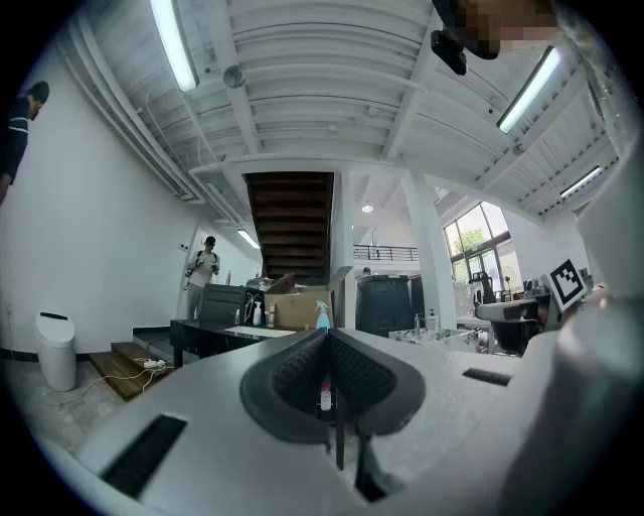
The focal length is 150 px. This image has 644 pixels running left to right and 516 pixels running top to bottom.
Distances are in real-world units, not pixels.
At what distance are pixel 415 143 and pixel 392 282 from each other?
1849 millimetres

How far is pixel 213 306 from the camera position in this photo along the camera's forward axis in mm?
1289

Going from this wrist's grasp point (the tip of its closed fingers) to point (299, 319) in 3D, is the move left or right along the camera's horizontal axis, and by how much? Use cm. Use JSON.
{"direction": "left", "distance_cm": 19.7}

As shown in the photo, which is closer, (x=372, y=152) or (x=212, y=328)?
(x=212, y=328)

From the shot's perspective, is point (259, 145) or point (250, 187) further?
point (250, 187)

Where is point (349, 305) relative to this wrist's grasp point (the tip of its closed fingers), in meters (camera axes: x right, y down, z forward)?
(0.230, 0.416, 1.249)

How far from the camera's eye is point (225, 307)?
4.249ft

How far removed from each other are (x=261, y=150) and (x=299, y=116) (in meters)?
0.662

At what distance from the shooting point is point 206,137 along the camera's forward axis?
138.9 centimetres

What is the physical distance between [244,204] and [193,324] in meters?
2.339

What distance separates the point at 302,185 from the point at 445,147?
2.169 meters

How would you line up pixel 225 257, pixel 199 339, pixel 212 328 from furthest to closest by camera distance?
pixel 225 257 → pixel 212 328 → pixel 199 339

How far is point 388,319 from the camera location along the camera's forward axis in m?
1.390

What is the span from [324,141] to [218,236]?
309.7 centimetres

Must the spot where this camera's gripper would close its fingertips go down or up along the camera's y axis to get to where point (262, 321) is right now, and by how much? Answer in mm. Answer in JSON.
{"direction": "down", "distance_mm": 456}

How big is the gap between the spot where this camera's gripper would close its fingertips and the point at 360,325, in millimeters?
1641

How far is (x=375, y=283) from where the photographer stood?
1.528m

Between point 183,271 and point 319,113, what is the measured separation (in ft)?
10.743

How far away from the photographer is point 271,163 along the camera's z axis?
1.705 meters

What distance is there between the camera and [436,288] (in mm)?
1238

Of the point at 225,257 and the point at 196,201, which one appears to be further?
the point at 225,257

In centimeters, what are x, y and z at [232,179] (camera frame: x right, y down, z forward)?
(-132.7, -110.0, 189.5)

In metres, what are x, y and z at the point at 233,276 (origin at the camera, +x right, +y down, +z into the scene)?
(-2.533, 0.603, 3.900)

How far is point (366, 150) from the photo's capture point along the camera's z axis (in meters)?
1.716

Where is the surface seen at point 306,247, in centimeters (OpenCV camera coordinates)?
(-34.5, -15.4, 296.3)

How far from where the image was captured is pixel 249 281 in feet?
7.217

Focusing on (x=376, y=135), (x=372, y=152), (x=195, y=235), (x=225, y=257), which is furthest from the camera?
(x=225, y=257)
